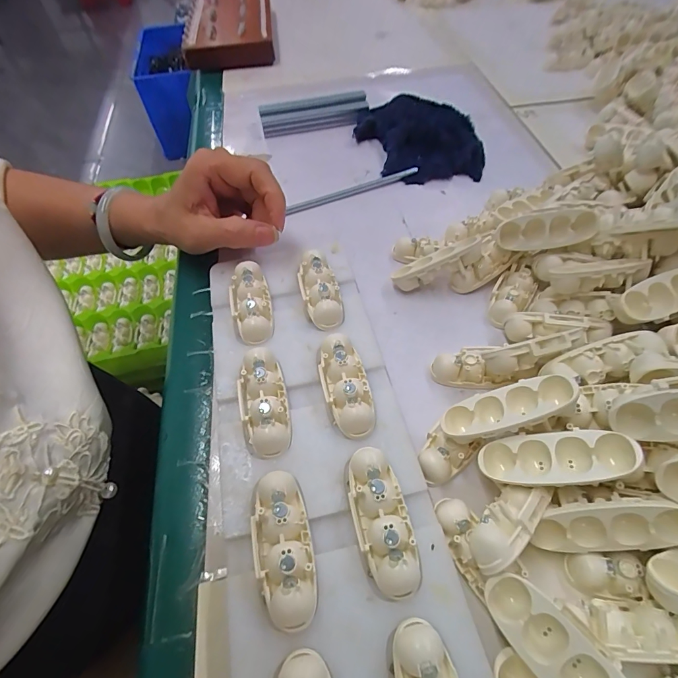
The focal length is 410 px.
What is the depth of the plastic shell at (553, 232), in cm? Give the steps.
Endpoints: (496, 238), (599, 221)
Actual size ~ 7.0 cm
Apparent size = sqrt((599 - 496)**2 + (238 - 221)**2) = 104 px
Depth = focal length * actual size / apparent size = 410 * 7.0 / 104 = 27.6 cm
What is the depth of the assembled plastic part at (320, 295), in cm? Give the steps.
Endpoints: (309, 250), (332, 329)
Actual size ~ 5.4 cm
Apparent size = sqrt((332 - 309)**2 + (329 - 250)**2) = 82 px
Depth = focal length * actual size / apparent size = 410 * 5.4 / 82 = 27.0 cm
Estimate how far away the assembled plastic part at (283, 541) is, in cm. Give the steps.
Endpoints: (272, 471), (293, 632)
Actual size ~ 7.1 cm
Apparent size = sqrt((293 - 272)**2 + (632 - 471)**2) = 162 px
Depth = focal length * actual size / apparent size = 410 * 7.1 / 162 = 18.0 cm
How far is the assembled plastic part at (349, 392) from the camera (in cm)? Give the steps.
Endpoints: (329, 334), (361, 437)
Actual size ~ 6.0 cm
Apparent size = sqrt((361 - 329)**2 + (437 - 334)**2) = 108 px
Depth = focal length * actual size / apparent size = 410 * 6.0 / 108 = 22.8 cm
